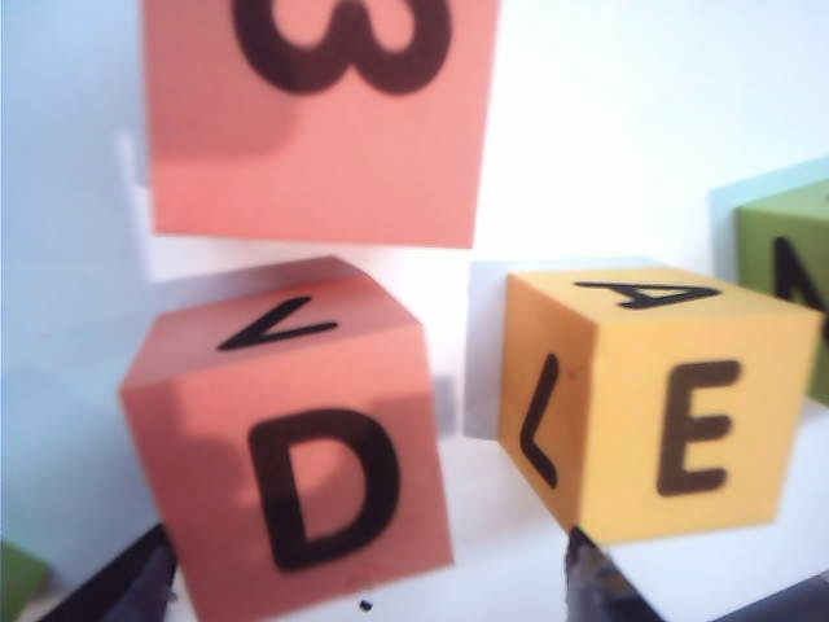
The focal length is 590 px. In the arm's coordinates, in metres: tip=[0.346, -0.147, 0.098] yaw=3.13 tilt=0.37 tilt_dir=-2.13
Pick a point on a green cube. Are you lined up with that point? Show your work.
Green cube: pixel (781, 227)
Going straight down, the gripper lands at: (360, 503)
Error right in the picture ≈ 0.109 m
Error up in the picture ≈ 0.051 m
Picture right, in the arm's axes = (cos(yaw), sin(yaw)) = (cos(3.13), sin(3.13)) = (-1.000, 0.012)
Picture up, in the arm's axes = (-sin(yaw), cos(yaw)) = (-0.012, -1.000)
Move = error right × picture right + error up × picture up = 0.109 × (-1.000, 0.012) + 0.051 × (-0.012, -1.000) = (-0.110, -0.050) m
Goal = tip + move = (0.346, -0.147) + (-0.110, -0.050) = (0.236, -0.197) m
Length of the move = √((-0.110)² + (-0.050)²) = 0.121 m
Lined up (within 0.02 m)? 0.121 ≥ 0.02, so no
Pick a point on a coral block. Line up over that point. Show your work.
Coral block: pixel (280, 414)
Going straight down, the gripper lands at: (360, 503)
Error right in the picture ≈ -0.014 m
Error up in the picture ≈ 0.018 m
Picture right, in the arm's axes = (cos(yaw), sin(yaw)) = (cos(3.13), sin(3.13)) = (-1.000, 0.012)
Picture up, in the arm's axes = (-sin(yaw), cos(yaw)) = (-0.012, -1.000)
Move = error right × picture right + error up × picture up = -0.014 × (-1.000, 0.012) + 0.018 × (-0.012, -1.000) = (0.014, -0.018) m
Goal = tip + move = (0.346, -0.147) + (0.014, -0.018) = (0.360, -0.165) m
Length of the move = √(0.014² + (-0.018)²) = 0.023 m
Lined up before the move (within 0.02 m)? 0.023 ≥ 0.02, so no
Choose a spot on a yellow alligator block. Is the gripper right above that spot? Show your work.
Yellow alligator block: pixel (654, 385)
Going straight down, the gripper lands at: (360, 503)
Error right in the picture ≈ 0.059 m
Error up in the picture ≈ 0.020 m
Picture right, in the arm's axes = (cos(yaw), sin(yaw)) = (cos(3.13), sin(3.13)) = (-1.000, 0.012)
Picture up, in the arm's axes = (-sin(yaw), cos(yaw)) = (-0.012, -1.000)
Move = error right × picture right + error up × picture up = 0.059 × (-1.000, 0.012) + 0.020 × (-0.012, -1.000) = (-0.059, -0.019) m
Goal = tip + move = (0.346, -0.147) + (-0.059, -0.019) = (0.287, -0.166) m
Length of the move = √((-0.059)² + (-0.019)²) = 0.062 m
Lined up (within 0.02 m)? 0.062 ≥ 0.02, so no
